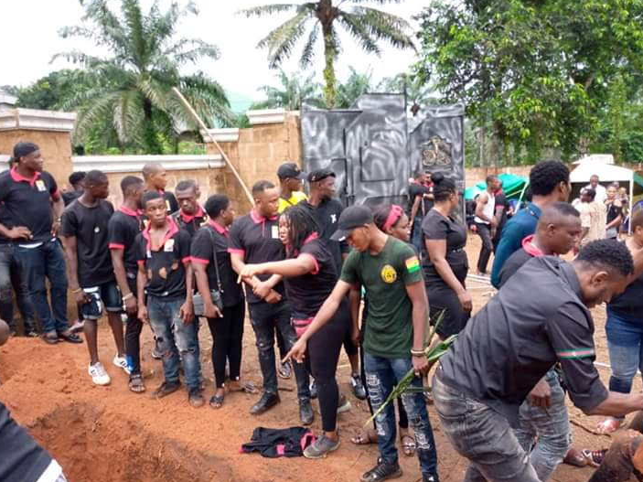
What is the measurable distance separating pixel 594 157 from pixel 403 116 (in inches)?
314

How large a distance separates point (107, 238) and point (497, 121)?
13880 millimetres

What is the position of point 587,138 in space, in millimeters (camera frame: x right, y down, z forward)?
(9315, -3585, 17810)

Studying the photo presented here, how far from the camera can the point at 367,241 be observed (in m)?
3.03

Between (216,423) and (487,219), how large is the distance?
6.01m

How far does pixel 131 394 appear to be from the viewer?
4.76 m

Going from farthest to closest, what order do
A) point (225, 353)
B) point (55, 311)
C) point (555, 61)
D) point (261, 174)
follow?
point (555, 61) > point (261, 174) > point (55, 311) > point (225, 353)

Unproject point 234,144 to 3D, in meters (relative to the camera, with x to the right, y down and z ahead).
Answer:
(-1.64, -1.83, 9.56)

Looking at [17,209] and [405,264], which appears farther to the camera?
[17,209]

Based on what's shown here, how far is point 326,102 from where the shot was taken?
1827 cm

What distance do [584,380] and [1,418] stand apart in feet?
6.84

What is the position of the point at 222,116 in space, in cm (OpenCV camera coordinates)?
(-369, -464, 1894)

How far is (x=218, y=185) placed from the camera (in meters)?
9.33

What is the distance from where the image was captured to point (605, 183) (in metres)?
14.1

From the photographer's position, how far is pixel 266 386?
4.40 metres

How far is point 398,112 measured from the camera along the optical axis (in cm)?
1118

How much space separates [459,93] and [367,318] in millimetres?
15110

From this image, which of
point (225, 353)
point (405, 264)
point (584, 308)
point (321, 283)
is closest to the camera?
point (584, 308)

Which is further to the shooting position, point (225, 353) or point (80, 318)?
point (80, 318)

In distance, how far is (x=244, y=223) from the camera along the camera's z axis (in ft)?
13.7

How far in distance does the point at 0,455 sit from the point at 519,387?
1.95 meters

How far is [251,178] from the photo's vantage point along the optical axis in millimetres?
9421

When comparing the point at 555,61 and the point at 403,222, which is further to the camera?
the point at 555,61
